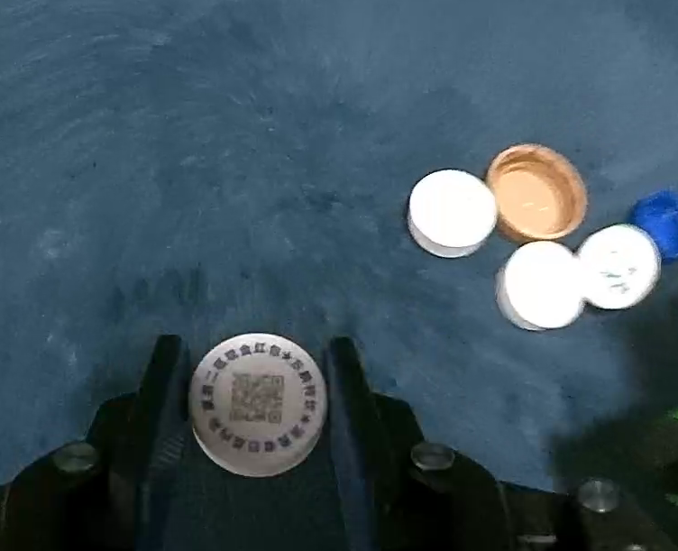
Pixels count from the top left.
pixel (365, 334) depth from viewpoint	18.2 centimetres
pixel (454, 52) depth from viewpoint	23.1 centimetres
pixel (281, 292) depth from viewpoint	18.4 centimetres
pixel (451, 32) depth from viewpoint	23.6 centimetres
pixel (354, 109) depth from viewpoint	21.4 centimetres
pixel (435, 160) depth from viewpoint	20.9 centimetres
